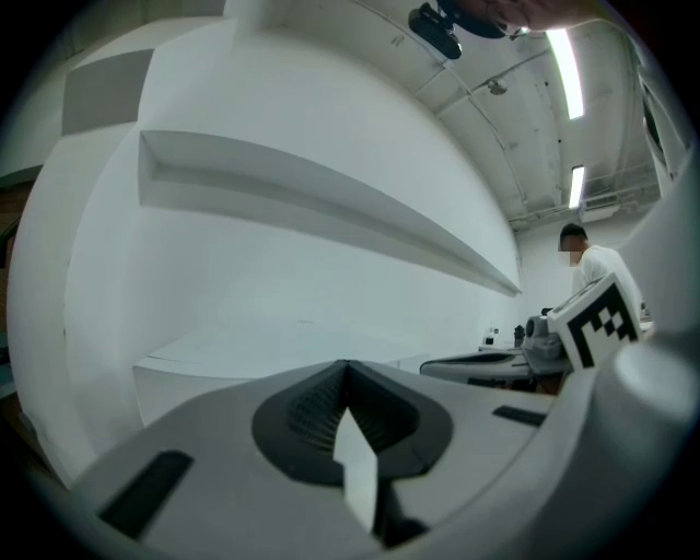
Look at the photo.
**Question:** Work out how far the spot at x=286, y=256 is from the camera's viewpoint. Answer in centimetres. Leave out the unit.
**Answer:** 49.6

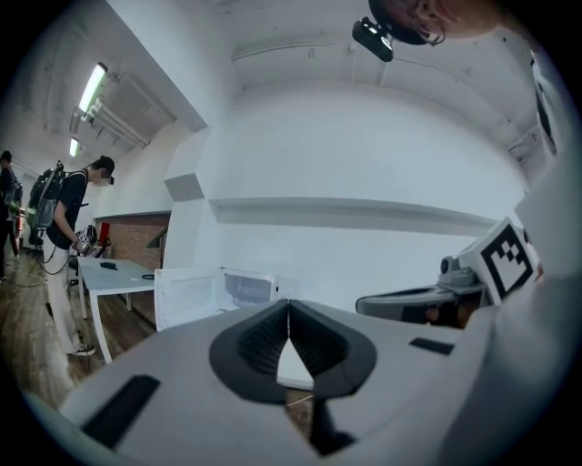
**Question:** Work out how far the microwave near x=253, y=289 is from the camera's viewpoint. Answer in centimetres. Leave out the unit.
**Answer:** 77.0

